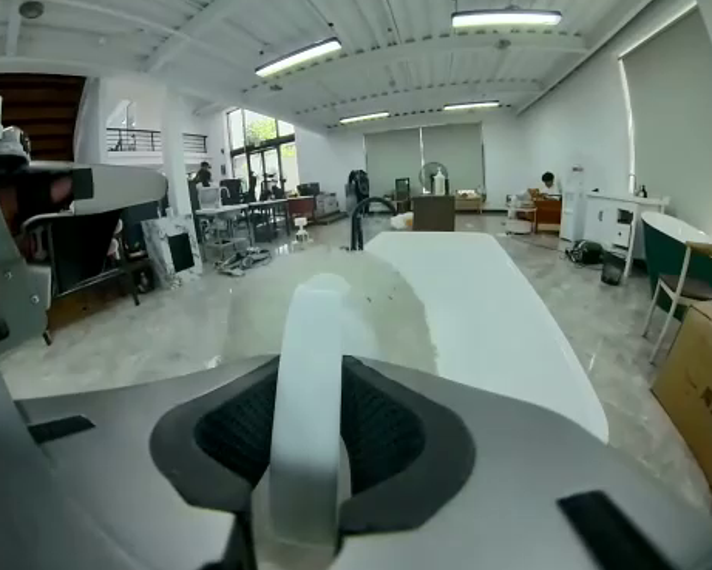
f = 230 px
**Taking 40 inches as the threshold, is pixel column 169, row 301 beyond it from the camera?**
Yes

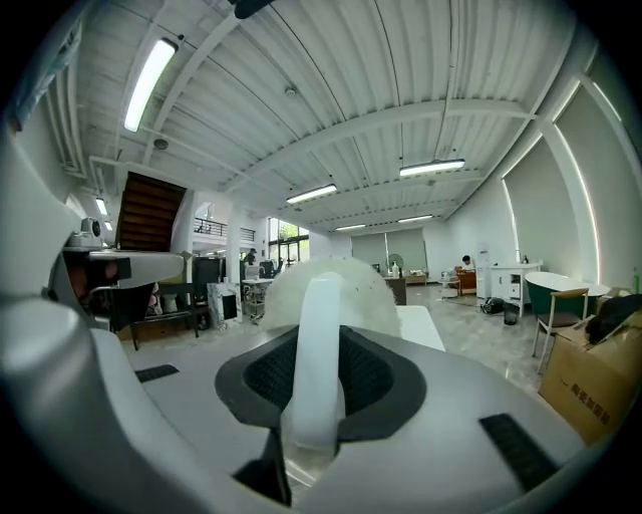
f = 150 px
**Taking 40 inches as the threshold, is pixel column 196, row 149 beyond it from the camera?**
Yes

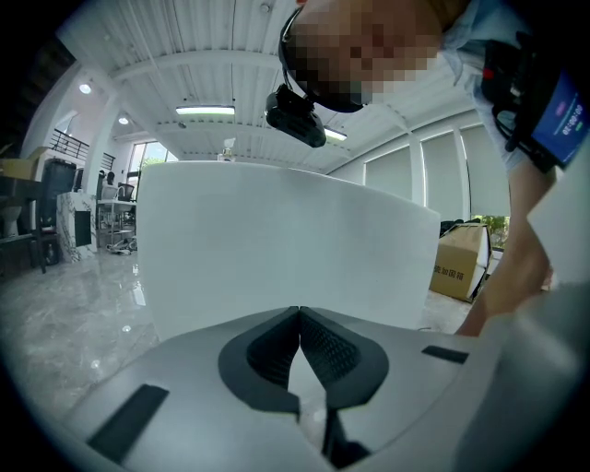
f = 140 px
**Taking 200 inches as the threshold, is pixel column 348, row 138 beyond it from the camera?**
No

